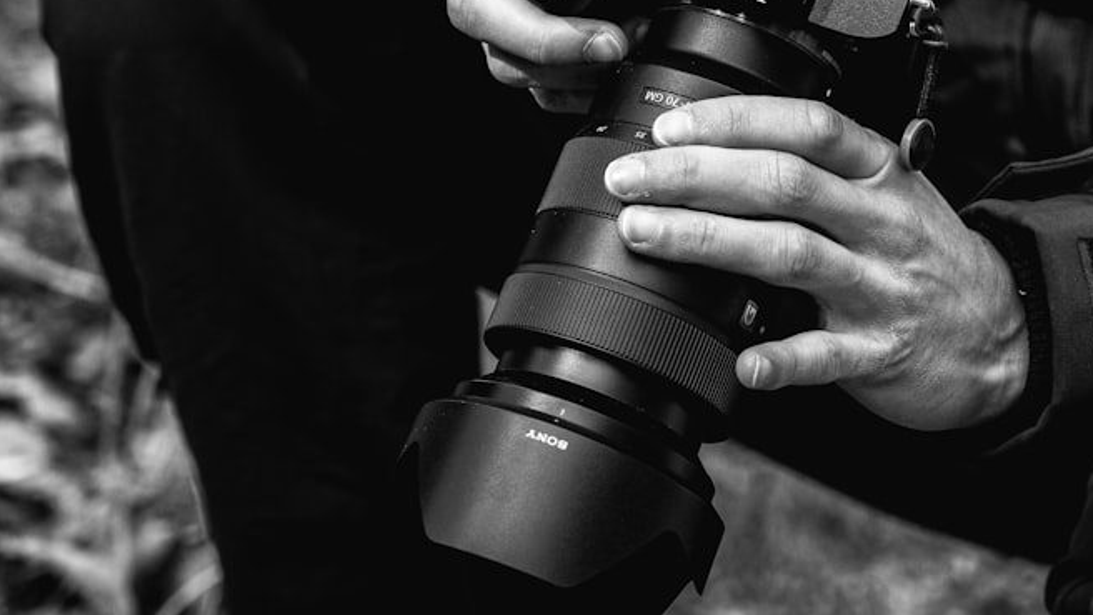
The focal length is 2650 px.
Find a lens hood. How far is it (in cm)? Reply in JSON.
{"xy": [557, 519], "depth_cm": 80.6}
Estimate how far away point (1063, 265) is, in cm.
88.1
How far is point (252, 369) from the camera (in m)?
1.056
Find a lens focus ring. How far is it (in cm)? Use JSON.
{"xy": [618, 330], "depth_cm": 82.4}
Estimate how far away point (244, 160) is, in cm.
103.9
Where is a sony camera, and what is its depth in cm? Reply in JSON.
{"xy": [608, 315], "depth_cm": 82.4}
